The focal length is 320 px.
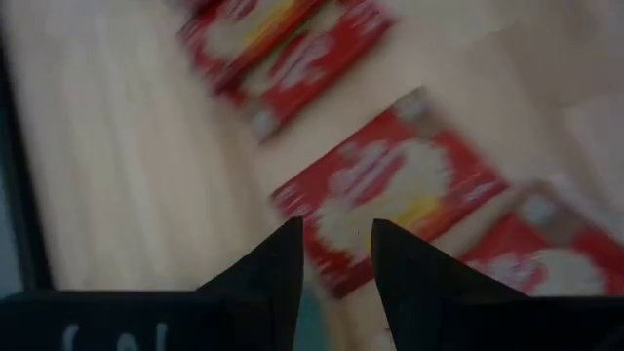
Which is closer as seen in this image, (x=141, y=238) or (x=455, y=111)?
(x=455, y=111)

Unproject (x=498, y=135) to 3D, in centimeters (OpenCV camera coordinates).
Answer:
(14.5, -3.4, 24.6)

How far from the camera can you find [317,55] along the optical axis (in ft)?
0.90

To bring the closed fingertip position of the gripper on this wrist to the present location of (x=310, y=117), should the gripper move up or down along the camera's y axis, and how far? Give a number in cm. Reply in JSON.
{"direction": "up", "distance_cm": 7.4}

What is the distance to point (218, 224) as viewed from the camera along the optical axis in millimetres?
303

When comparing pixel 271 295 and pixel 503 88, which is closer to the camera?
pixel 271 295

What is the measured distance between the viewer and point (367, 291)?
0.26 meters

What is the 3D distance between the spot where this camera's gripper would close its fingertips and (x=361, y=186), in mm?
156

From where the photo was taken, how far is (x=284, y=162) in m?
0.29

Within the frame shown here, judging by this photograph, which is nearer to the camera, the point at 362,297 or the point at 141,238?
the point at 362,297

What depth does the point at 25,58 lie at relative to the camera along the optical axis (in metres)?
0.40

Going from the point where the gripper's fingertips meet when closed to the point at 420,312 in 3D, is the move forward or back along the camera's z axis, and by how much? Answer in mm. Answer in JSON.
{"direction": "back", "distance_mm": 39}

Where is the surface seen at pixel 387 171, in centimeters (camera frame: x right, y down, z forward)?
(6.0, -0.6, 25.7)

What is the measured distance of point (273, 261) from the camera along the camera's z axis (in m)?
0.07

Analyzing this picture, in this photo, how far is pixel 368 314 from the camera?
260 mm

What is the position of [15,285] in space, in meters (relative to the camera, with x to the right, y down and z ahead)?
(-0.327, 0.117, 0.342)

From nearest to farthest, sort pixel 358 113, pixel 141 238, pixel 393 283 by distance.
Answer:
1. pixel 393 283
2. pixel 358 113
3. pixel 141 238

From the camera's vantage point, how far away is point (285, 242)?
0.267 ft

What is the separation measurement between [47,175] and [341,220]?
1.176 ft

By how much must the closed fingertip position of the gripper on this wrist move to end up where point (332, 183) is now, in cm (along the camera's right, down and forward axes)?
(0.6, -1.4, 15.9)

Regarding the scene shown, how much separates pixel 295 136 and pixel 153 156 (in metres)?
0.16

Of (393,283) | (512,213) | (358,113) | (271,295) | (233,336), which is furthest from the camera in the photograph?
(358,113)

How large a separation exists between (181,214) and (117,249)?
8.7 cm

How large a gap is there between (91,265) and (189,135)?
0.590ft

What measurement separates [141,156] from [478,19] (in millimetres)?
347

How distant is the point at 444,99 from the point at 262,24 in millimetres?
175

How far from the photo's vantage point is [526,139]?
241 mm
